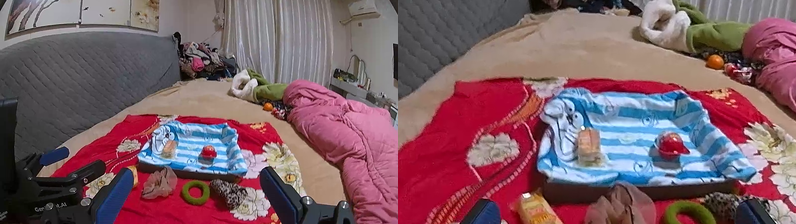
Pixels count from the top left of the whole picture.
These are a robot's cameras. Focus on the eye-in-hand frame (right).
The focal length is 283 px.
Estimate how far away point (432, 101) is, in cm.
59.2
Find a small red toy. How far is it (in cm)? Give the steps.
Pixel: (671, 146)
Opposite edges: (663, 132), (676, 158)
Size in pixels = sqrt((676 - 663)^2 + (158 - 132)^2) = 29 px
Actual size ≈ 4.9 cm
Distance from the camera = focal length * actual size / size in pixels = 283 * 4.9 / 29 = 47.8 cm
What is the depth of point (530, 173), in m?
0.430
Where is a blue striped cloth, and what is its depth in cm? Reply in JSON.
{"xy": [625, 127], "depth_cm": 58.0}
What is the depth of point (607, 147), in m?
0.520
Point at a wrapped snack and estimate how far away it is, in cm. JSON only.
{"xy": [589, 147], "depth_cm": 47.0}
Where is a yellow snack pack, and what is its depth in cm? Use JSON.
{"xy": [541, 218], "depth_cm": 32.6}
